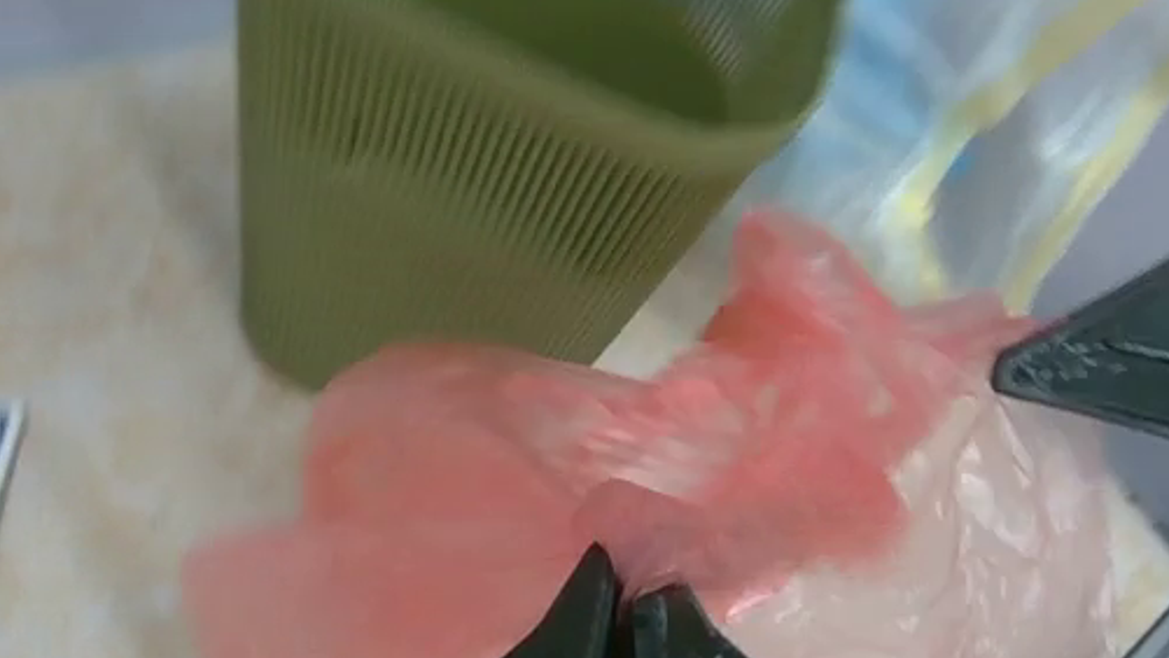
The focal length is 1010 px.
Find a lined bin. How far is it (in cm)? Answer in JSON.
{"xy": [442, 169], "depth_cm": 39.1}
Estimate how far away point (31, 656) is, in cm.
47.3
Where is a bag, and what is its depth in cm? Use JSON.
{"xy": [1027, 10], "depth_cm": 58.3}
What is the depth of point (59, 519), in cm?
50.7
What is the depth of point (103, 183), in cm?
60.6
